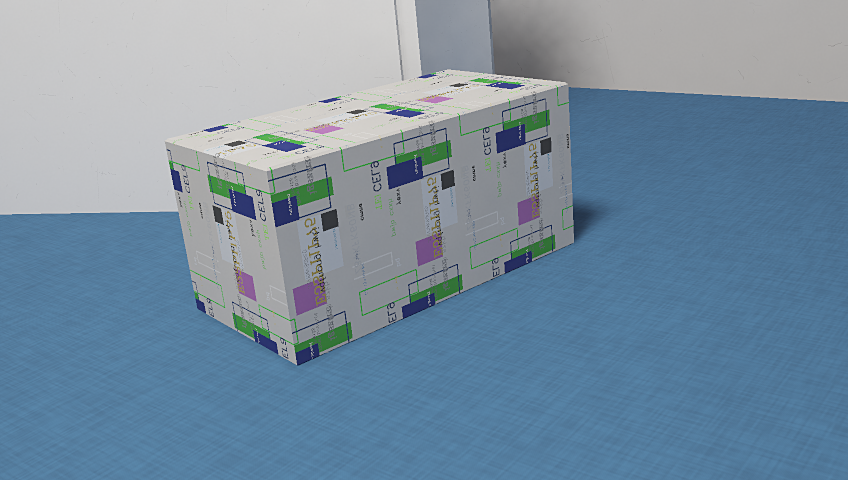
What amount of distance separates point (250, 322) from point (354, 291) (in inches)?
1.51

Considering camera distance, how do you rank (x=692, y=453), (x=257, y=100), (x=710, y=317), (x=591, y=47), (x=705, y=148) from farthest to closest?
(x=591, y=47)
(x=705, y=148)
(x=257, y=100)
(x=710, y=317)
(x=692, y=453)

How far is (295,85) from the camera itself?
42.6 cm

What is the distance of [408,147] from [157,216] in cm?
20.2

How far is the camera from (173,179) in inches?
12.80

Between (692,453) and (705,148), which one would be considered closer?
(692,453)

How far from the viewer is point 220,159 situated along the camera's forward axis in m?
0.292

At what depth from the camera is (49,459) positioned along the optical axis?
0.839 feet

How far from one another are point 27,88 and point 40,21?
0.036 meters

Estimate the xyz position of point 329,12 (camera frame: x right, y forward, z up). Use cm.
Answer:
(-4.2, 41.0, 10.2)

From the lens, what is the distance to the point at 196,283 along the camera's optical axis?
0.337 m

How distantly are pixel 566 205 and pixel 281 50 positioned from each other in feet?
0.504

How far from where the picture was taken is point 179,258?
15.72 inches

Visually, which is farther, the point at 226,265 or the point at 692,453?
the point at 226,265

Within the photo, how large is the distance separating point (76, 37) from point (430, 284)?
0.235 m

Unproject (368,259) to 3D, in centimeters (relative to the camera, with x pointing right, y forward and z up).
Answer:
(-1.8, 30.3, -0.6)

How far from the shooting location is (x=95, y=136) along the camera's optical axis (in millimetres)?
459

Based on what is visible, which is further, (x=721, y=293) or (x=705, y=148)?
(x=705, y=148)

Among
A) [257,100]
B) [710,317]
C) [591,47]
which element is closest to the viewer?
[710,317]

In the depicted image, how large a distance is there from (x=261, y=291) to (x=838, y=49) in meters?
0.593

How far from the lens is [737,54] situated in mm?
773

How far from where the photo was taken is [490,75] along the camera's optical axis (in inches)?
14.80

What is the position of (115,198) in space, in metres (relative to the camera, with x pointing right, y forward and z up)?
(-0.158, 0.470, 0.021)
